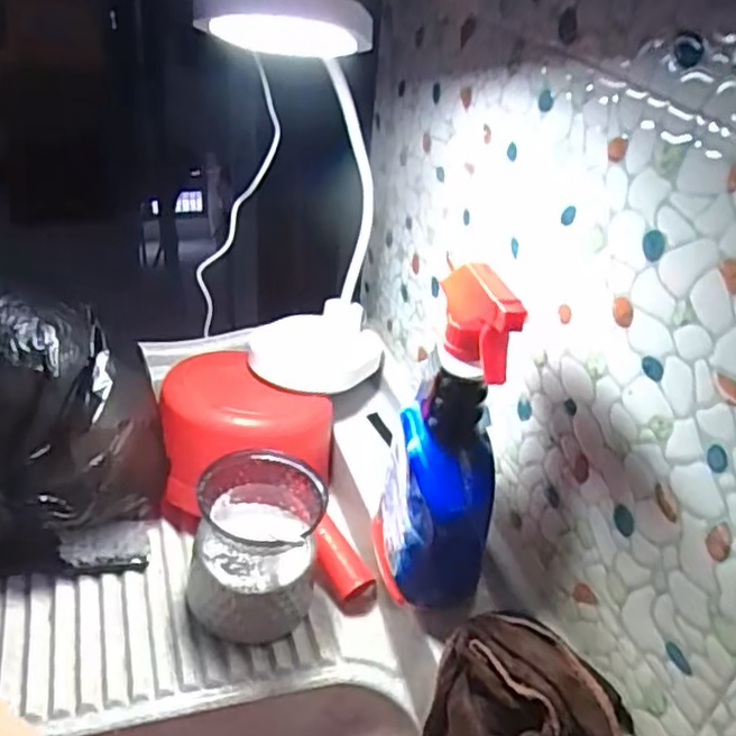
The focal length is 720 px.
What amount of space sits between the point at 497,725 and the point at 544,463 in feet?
0.589

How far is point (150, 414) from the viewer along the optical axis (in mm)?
648

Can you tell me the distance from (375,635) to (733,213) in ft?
1.473

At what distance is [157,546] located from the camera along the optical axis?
0.661m

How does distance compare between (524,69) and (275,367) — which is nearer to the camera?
(524,69)

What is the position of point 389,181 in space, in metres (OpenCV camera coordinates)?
(0.023, -0.196, 0.753)

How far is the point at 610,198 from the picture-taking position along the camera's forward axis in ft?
1.350

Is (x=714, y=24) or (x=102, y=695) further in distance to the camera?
(x=102, y=695)

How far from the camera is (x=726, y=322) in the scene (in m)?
0.343

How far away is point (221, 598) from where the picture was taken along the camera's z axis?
1.855 ft

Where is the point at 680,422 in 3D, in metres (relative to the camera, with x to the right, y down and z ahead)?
(0.168, 0.029, 0.384)

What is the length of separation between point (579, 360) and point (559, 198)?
0.345 ft

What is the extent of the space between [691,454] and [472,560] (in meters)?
0.195

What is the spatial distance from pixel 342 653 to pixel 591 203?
1.352ft

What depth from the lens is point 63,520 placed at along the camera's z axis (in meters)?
0.566

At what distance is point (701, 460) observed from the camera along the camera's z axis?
374 millimetres

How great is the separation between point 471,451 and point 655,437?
133mm

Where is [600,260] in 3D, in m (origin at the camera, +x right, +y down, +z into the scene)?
(0.140, -0.064, 0.431)

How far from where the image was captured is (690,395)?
37.4 centimetres

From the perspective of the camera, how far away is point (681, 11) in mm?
345

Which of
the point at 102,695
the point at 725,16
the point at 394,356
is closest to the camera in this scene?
the point at 725,16

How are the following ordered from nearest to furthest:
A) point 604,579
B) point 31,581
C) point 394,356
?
point 604,579
point 31,581
point 394,356

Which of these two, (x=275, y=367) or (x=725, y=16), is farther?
(x=275, y=367)
